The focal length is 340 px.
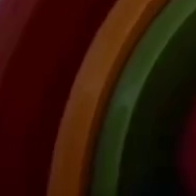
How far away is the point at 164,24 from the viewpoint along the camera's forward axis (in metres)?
0.09

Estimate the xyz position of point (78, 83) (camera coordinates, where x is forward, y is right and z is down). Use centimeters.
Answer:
(8.5, -0.4, -0.3)

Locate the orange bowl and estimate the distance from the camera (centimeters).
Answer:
(94, 63), 8.5 centimeters

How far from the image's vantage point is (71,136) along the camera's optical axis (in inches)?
3.24

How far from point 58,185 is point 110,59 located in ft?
0.10

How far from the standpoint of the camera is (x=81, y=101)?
0.08 metres

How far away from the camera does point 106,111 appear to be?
0.285 feet

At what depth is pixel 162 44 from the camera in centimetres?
9.1

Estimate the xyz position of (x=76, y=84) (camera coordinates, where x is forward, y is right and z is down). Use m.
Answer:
(0.085, -0.005, -0.003)

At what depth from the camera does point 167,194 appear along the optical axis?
0.263 feet

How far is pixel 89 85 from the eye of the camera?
0.08 meters

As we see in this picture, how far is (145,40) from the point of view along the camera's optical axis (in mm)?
91
